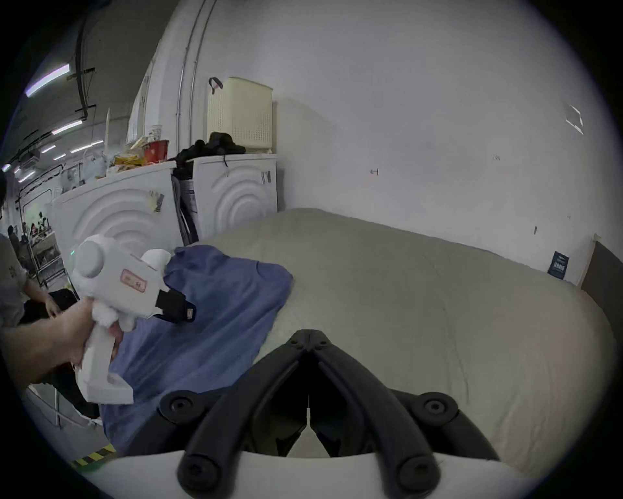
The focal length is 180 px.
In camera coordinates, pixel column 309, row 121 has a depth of 0.97 metres.
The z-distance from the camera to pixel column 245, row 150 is 0.87 metres.
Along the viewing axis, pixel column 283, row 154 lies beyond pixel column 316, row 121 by 0.22 metres.
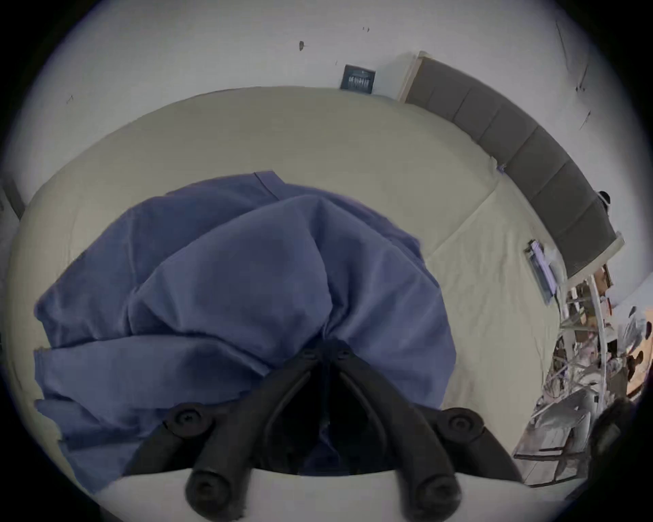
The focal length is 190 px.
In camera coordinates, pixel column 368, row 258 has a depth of 0.12 metres.
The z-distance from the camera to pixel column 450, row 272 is 0.19 metres.
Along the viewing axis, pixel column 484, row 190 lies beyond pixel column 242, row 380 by 0.24 metres.
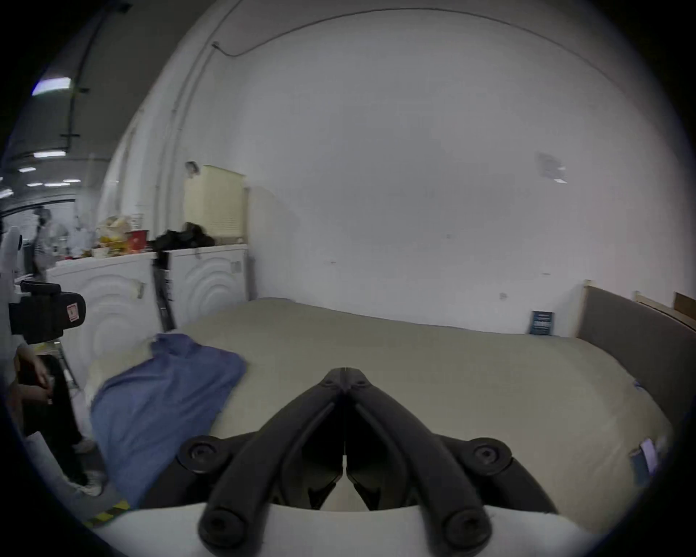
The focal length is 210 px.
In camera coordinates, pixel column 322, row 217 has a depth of 1.18 metres.
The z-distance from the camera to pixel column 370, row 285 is 1.14 metres.
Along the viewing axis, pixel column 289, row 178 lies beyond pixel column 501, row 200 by 0.38 metres.
